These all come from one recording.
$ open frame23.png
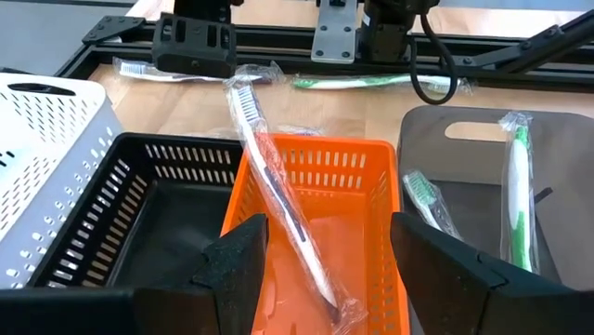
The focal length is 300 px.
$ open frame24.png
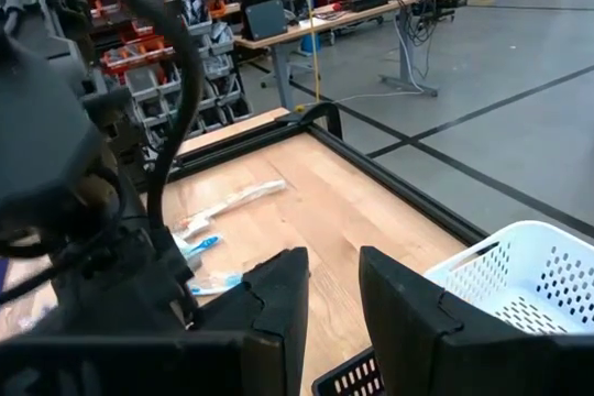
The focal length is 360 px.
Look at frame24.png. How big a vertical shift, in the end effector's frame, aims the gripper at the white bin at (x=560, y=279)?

Down by 0.129 m

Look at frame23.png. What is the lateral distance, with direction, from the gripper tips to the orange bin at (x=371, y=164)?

Right by 0.046 m

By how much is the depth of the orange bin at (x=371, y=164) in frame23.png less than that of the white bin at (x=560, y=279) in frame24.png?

0.089 m

